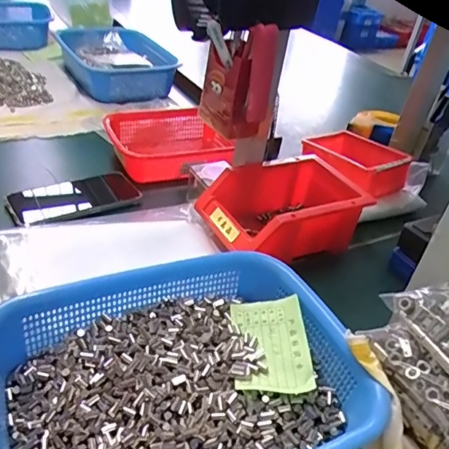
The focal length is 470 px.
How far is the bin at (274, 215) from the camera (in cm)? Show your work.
Endpoints: (205, 223), (372, 196)
Physical span ~ 21.3 cm
Span in pixels = sqrt((372 - 205)**2 + (223 - 196)**2) = 169 px
Distance from the camera = focal length * physical span / span in pixels = 470 * 21.3 / 169 = 59.2 cm
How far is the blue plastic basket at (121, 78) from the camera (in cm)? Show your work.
Endpoints: (65, 68), (181, 64)
Physical span ~ 24.6 cm
Span in pixels = sqrt((181 - 65)**2 + (68 - 64)**2) = 116 px
Distance from the camera = focal length * physical span / span in pixels = 470 * 24.6 / 116 = 99.7 cm
